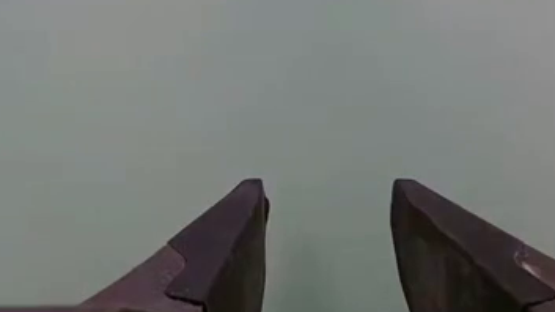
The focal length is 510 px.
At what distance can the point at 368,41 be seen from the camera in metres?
0.157

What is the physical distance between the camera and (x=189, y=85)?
0.151m

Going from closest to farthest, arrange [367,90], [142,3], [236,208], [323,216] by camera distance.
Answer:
[236,208]
[323,216]
[367,90]
[142,3]

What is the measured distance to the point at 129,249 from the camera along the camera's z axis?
0.122m

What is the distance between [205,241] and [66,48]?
0.372 feet

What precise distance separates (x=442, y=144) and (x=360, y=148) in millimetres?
22

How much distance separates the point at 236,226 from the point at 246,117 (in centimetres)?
6.3

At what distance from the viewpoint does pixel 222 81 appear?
15.1 centimetres

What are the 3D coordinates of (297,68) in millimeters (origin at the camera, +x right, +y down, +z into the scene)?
(6, -26, 153)

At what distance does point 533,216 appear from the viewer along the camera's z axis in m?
0.121

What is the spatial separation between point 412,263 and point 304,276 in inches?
1.17

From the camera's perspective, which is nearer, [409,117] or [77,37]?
[409,117]

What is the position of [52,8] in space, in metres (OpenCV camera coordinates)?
(-0.079, -0.052, 0.175)

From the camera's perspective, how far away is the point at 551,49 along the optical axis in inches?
5.95

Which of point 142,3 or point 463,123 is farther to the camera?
point 142,3

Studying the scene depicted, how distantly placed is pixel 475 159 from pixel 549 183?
1.8 cm

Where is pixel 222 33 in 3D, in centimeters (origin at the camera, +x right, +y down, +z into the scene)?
(-1.8, -4.0, 16.3)

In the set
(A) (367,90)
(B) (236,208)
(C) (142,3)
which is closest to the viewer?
(B) (236,208)

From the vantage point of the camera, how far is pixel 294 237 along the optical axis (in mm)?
121

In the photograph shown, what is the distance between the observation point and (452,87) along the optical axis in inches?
5.70

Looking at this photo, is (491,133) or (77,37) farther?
(77,37)

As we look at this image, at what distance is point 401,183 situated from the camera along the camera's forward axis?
10.6 centimetres

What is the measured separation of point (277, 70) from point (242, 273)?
8.5 cm
